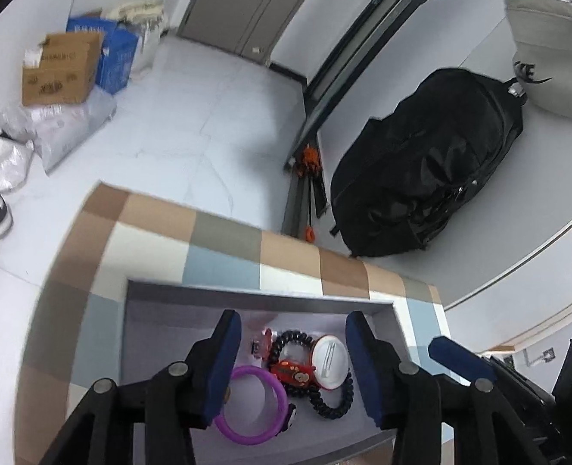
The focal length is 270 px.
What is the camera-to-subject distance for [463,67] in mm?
501

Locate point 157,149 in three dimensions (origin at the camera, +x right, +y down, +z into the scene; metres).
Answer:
(-0.457, -0.303, 0.837)

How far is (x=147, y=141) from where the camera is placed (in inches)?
32.78

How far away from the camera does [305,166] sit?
1.08 metres

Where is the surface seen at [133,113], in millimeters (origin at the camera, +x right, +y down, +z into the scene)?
(-625, -500, 886)

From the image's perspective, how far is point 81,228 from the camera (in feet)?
0.52

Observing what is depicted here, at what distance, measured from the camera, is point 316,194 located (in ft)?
3.49

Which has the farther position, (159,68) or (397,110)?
(159,68)

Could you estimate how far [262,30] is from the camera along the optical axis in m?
1.73

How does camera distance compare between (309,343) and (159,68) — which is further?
(159,68)

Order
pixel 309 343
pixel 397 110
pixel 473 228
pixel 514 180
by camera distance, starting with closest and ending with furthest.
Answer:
1. pixel 309 343
2. pixel 514 180
3. pixel 473 228
4. pixel 397 110

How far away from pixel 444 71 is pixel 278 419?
595 mm

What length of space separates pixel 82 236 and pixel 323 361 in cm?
20.1

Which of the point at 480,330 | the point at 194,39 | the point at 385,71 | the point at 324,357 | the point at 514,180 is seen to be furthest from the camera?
the point at 194,39

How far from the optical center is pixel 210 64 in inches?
60.08

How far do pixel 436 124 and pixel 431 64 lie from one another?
0.48m

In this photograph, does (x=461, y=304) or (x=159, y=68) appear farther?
(x=159, y=68)

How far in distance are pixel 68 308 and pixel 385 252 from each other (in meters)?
0.51

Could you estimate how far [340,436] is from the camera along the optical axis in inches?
6.14

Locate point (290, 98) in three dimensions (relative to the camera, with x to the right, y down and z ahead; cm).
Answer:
(3.1, -96.0, 172.8)

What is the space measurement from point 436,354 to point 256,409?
0.422 feet

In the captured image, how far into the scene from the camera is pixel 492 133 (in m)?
0.30

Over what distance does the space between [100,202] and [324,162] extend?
41.24 inches
